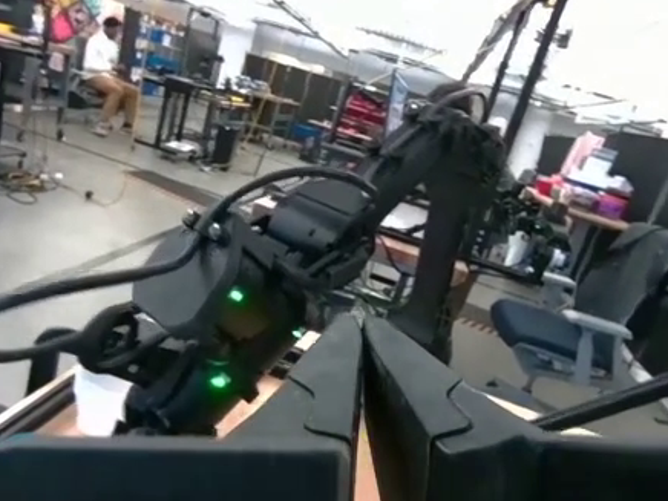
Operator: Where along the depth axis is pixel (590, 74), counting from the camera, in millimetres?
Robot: 4536 mm
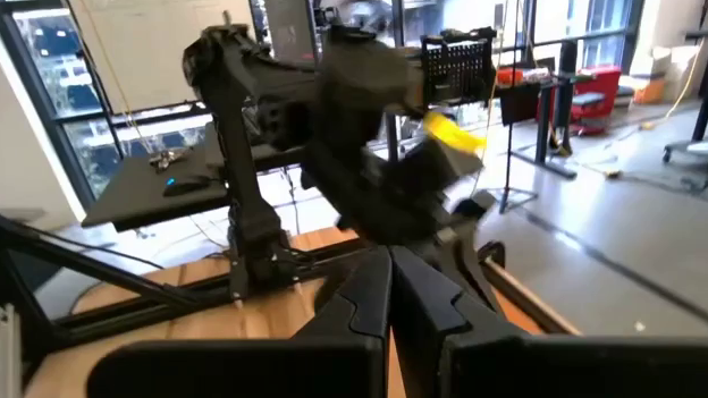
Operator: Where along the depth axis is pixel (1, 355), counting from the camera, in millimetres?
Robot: 533 mm
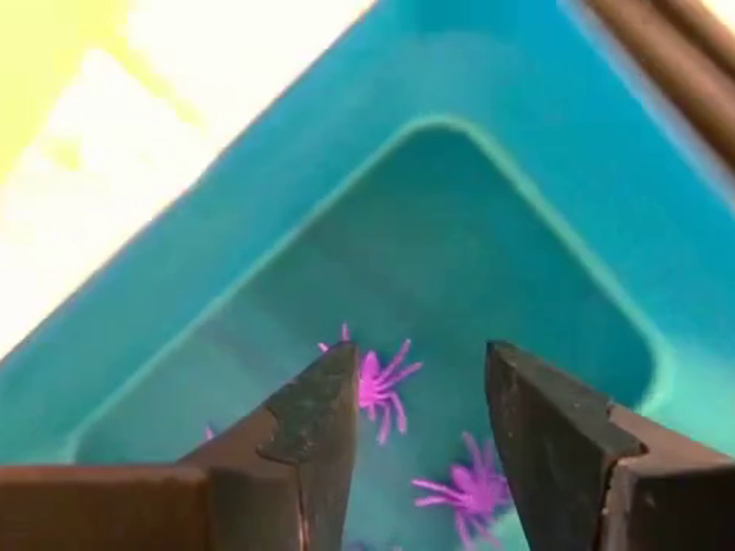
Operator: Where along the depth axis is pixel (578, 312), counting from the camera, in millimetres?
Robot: 151 mm
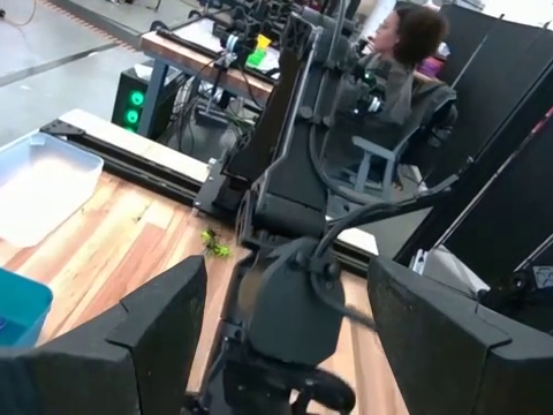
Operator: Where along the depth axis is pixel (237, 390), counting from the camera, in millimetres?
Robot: 236 mm
